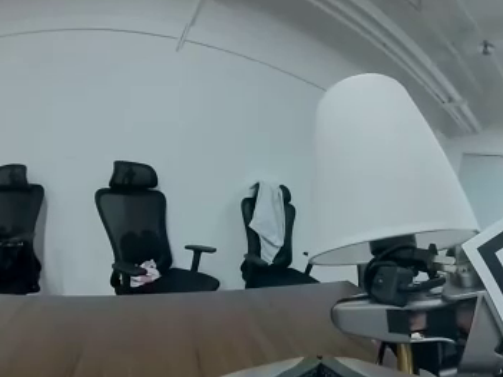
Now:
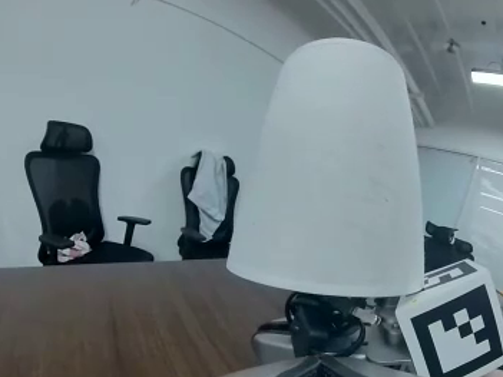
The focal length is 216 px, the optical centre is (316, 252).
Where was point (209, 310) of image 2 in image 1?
[284, 336]
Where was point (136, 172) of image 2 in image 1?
[200, 205]
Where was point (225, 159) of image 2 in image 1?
[281, 188]
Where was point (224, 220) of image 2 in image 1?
[283, 245]
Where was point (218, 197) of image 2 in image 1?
[277, 224]
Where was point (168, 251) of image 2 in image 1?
[232, 276]
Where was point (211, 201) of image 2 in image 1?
[270, 228]
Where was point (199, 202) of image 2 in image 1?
[260, 230]
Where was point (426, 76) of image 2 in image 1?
[465, 82]
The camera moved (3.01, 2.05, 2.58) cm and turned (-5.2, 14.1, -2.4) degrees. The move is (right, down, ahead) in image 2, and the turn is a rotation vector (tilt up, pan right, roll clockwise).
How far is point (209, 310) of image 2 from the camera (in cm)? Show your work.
Match in image 1: (284, 336)
Lens distortion: too large to triangulate
Depth by eye ≈ 41.4 cm
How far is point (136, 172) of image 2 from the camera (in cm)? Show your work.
Match in image 1: (200, 205)
Lens distortion: too large to triangulate
Depth by eye ≈ 115.5 cm
